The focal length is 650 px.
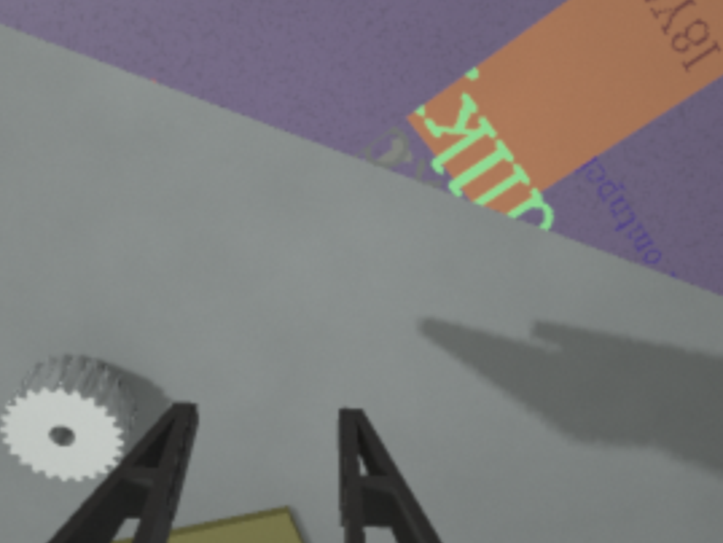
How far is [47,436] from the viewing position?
227 millimetres

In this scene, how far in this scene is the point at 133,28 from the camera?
0.17 meters

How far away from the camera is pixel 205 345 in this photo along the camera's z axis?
23.3 centimetres

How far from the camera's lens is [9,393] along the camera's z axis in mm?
240

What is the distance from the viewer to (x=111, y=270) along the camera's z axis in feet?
0.70

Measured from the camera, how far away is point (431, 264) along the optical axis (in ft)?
0.72
